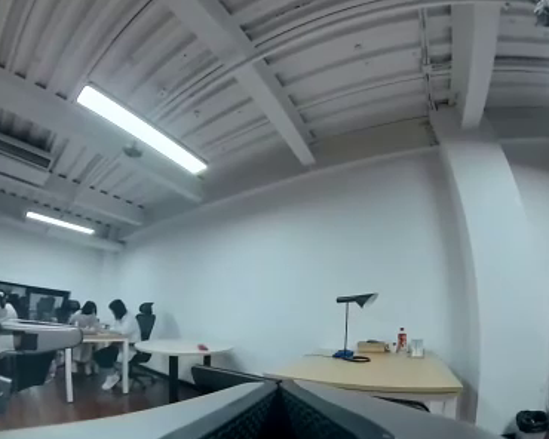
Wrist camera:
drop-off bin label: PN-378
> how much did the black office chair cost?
can't tell from the photo
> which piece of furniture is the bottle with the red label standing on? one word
desk
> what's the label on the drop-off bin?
PN-378
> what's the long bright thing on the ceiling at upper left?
fluorescent light fixture
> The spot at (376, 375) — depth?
3.0 ft
